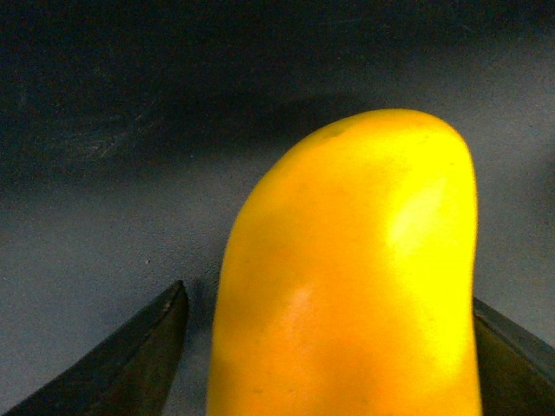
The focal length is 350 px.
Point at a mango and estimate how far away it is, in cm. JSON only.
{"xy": [347, 277], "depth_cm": 6.7}
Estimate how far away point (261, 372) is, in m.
0.070
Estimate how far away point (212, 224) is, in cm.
10.9
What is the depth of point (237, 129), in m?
0.111
